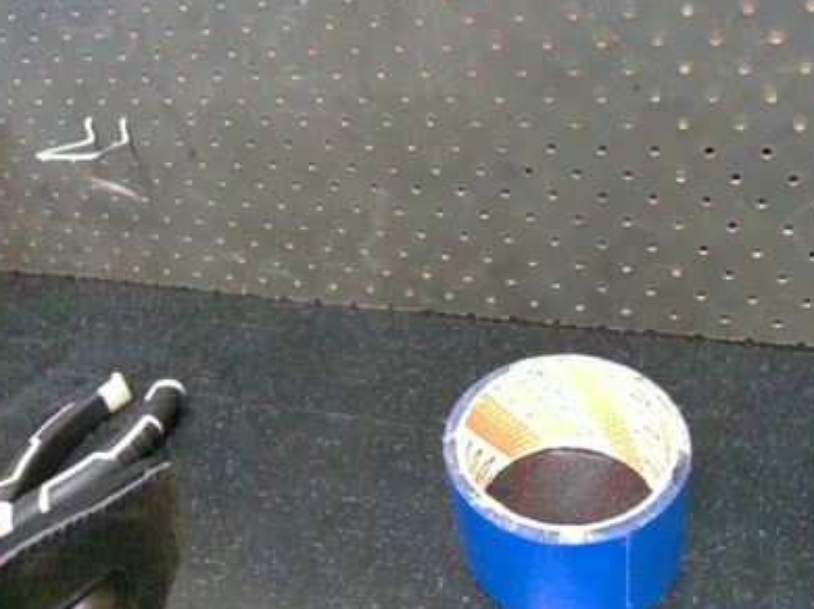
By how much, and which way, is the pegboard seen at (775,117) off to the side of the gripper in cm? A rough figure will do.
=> right by 12 cm
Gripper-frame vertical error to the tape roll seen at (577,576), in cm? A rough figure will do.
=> down by 12 cm
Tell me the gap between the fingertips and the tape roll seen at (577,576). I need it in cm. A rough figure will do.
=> 15 cm
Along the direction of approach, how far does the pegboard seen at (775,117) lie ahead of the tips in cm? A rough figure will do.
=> 24 cm
